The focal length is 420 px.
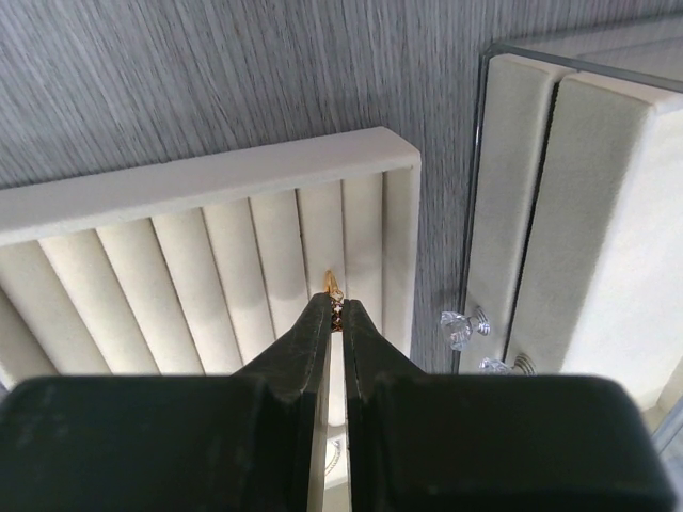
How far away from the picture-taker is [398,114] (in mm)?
148

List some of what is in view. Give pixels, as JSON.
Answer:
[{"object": "ring tray", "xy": [213, 179]}]

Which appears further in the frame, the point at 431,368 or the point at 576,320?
the point at 431,368

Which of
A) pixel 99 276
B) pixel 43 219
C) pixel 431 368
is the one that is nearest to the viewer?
pixel 43 219

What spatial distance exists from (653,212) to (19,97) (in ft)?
0.57

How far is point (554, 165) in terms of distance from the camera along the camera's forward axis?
12.8 centimetres

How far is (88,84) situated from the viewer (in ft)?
0.37

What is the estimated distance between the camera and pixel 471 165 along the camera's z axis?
6.73 inches

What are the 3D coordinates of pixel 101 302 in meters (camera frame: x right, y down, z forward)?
(-0.076, 0.015, 0.130)

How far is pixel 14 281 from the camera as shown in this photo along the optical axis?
0.385 feet

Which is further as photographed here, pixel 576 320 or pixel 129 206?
pixel 576 320

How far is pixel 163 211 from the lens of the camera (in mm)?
109

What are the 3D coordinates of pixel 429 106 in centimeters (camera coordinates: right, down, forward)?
(3.1, -5.4, 15.0)

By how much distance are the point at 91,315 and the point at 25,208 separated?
0.132 feet

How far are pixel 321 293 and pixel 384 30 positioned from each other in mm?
89

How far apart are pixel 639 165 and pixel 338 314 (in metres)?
0.10

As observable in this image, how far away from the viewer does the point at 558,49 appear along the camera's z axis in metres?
0.13

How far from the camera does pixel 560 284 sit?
0.14 m
